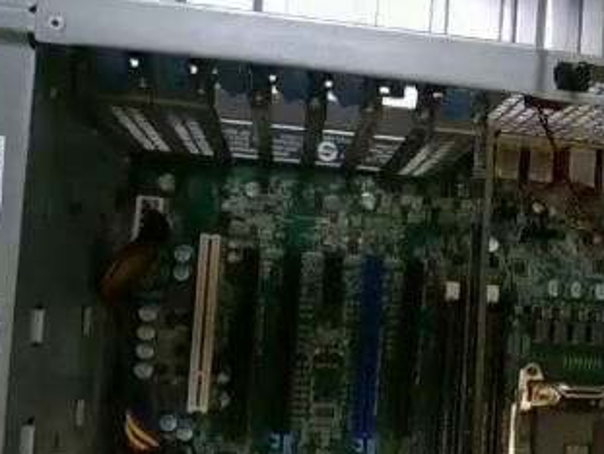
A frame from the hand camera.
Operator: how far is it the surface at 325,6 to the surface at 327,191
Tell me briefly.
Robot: ~103 mm
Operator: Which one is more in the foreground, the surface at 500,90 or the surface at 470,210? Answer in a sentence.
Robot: The closer one is the surface at 500,90.
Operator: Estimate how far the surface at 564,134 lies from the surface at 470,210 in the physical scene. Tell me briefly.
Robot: Close to 71 mm.
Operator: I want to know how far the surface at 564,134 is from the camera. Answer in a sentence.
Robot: That's 342 mm.
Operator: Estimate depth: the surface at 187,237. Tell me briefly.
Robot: 390 mm from the camera.
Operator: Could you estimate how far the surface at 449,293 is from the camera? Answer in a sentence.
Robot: The depth is 373 mm.
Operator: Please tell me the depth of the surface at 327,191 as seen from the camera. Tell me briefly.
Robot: Maybe 395 mm.
